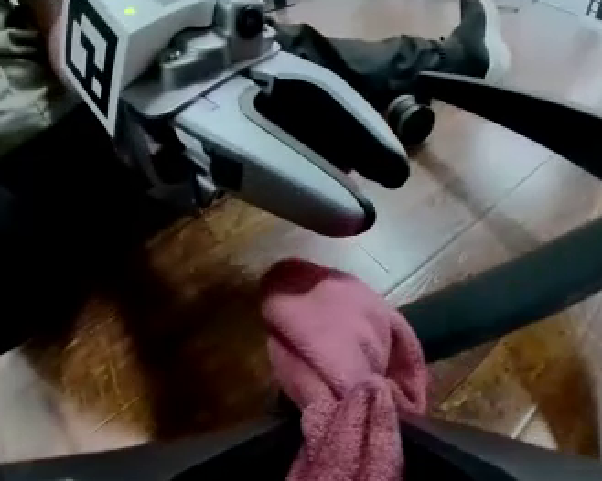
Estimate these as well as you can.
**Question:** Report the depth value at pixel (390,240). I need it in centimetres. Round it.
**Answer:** around 28 cm

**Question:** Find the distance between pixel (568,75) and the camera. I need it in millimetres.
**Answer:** around 590 mm

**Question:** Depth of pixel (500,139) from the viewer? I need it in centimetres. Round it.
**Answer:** around 37 cm

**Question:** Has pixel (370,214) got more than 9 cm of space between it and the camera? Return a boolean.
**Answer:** true

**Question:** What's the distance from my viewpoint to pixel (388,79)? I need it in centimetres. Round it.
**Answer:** around 41 cm

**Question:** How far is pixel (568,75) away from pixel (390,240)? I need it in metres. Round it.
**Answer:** around 0.98 m

